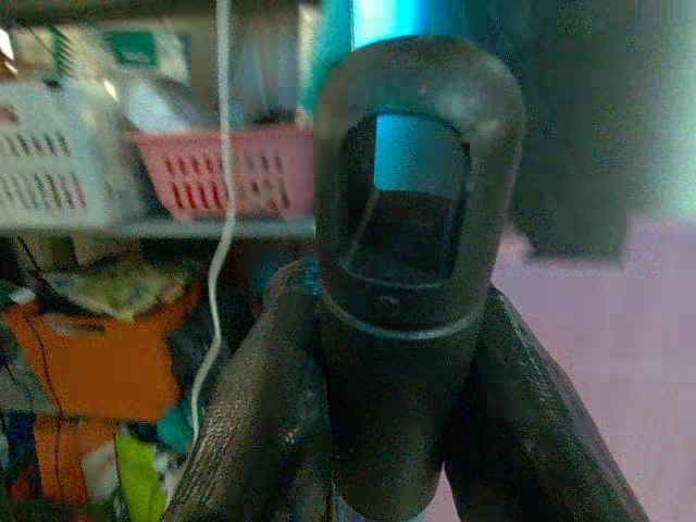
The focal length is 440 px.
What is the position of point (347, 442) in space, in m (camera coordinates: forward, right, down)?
(0.070, 0.000, 0.030)

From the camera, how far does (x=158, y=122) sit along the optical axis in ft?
1.94

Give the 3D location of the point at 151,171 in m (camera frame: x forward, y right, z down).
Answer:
(0.599, -0.267, -0.112)

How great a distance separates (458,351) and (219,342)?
58.8 cm

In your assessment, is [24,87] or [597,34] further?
[24,87]

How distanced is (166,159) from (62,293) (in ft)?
1.20

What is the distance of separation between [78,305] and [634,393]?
78.4 centimetres

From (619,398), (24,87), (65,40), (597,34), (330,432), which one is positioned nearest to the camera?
(330,432)

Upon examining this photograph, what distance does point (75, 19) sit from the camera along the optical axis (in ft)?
2.65

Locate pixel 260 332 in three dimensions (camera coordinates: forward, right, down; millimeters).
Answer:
(66, -13, 12)

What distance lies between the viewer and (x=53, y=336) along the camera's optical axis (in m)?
0.69

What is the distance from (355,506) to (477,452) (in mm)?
29

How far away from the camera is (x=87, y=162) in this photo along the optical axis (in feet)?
1.87

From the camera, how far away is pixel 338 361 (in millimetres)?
62

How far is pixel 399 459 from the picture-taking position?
0.225ft

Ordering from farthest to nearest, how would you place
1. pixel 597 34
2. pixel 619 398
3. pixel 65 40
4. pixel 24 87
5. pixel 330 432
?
pixel 65 40
pixel 24 87
pixel 619 398
pixel 597 34
pixel 330 432

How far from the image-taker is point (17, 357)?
2.967 feet

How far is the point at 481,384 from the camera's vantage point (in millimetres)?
63

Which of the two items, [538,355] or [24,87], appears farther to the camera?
[24,87]

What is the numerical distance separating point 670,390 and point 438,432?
0.35 metres

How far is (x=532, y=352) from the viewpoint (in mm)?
64

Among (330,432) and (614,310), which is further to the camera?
(614,310)

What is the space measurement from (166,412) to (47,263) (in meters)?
0.49
